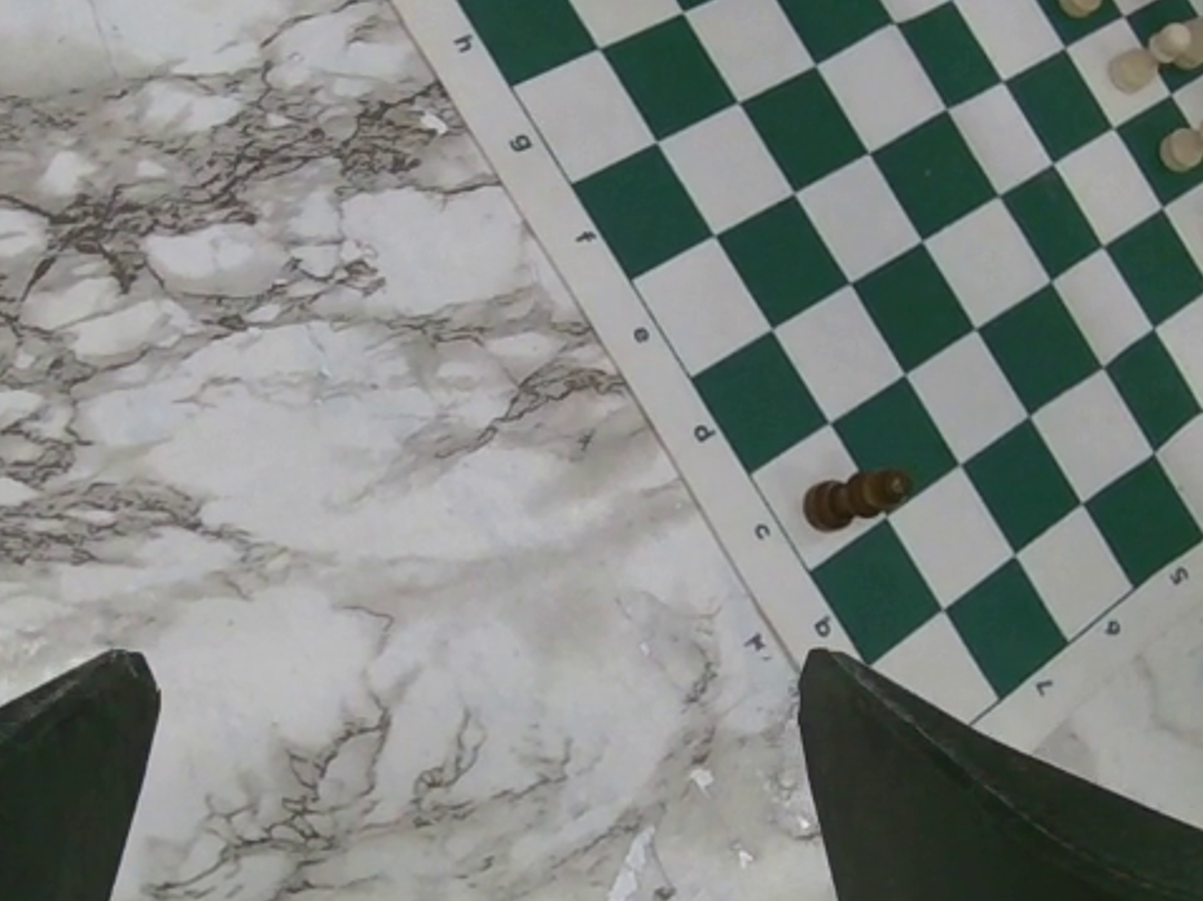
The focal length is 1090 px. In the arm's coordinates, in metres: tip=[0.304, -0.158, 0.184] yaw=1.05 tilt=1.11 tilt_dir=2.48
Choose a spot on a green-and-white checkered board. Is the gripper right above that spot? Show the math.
Green-and-white checkered board: at (867, 222)
Going straight down, the gripper lands at: (329, 726)
Error right in the picture ≈ 0.181 m
Error up in the picture ≈ 0.179 m
Picture right, in the arm's axes = (cos(yaw), sin(yaw)) = (cos(1.05), sin(1.05)) = (0.498, 0.867)
Picture up, in the arm's axes = (-sin(yaw), cos(yaw)) = (-0.867, 0.498)
Move = error right * picture right + error up * picture up = 0.181 * (0.498, 0.867) + 0.179 * (-0.867, 0.498) = (-0.065, 0.246) m
New position = tip + move = (0.304, -0.158) + (-0.065, 0.246) = (0.239, 0.088) m
Length of the move = sqrt((-0.065)^2 + 0.246^2) = 0.254 m
Lined up (within 0.02 m)? 0.254 >= 0.02, so no
